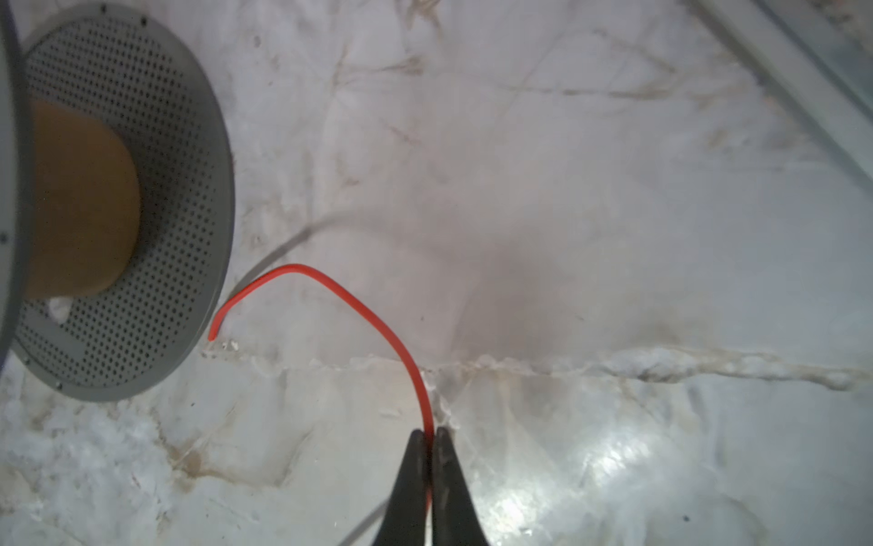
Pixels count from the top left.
Operator: The grey spool at (107,65) is the target. How far do I shift sideways and vertically to align? Round it.
Robot: Just 0.17 meters to the left and 0.11 meters up.
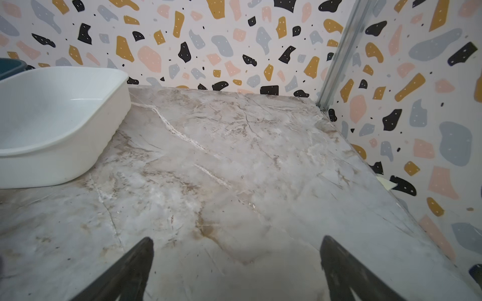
Operator: The white tray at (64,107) is the target. How far do I shift sideways and vertically to align? Round it.
Robot: Just 0.33 meters to the left and 0.01 meters up.
